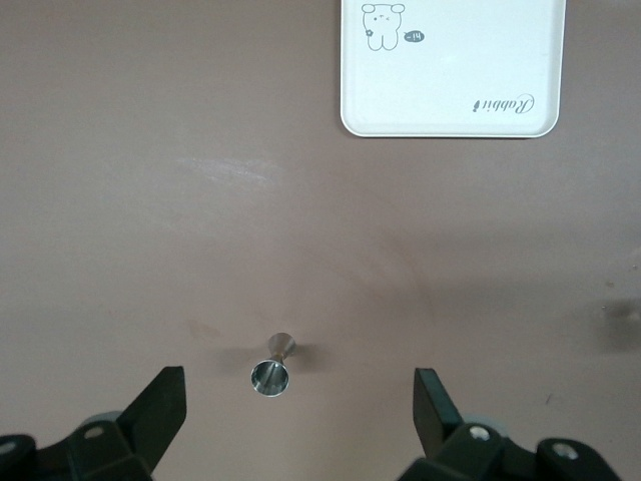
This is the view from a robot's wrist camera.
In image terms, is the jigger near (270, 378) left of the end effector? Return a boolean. True
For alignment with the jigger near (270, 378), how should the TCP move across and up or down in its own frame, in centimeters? It's 5.7 cm left and 13.5 cm down.
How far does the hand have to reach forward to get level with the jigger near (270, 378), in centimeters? Around 31.7 cm forward.
